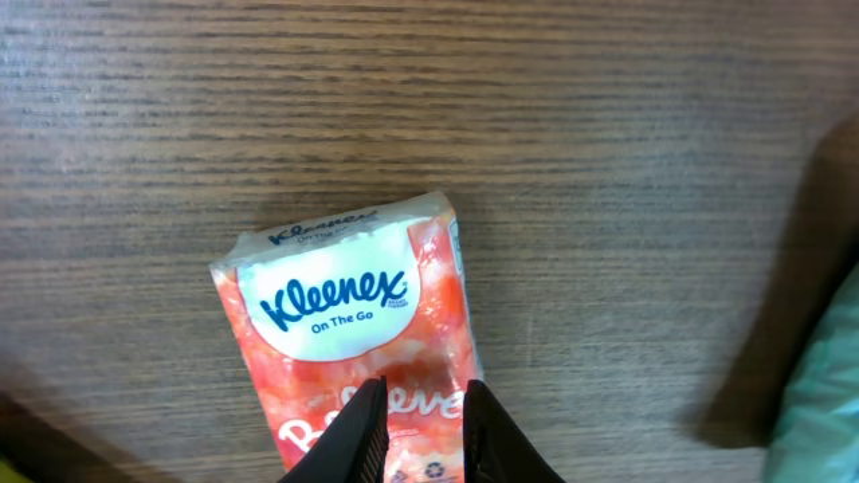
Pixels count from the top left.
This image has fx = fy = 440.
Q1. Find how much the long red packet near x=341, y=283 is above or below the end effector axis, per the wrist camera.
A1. 2.5 centimetres up.

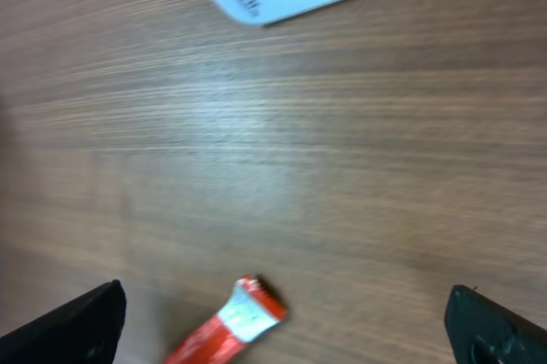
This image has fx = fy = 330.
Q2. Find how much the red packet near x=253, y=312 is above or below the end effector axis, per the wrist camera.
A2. 8.7 centimetres down.

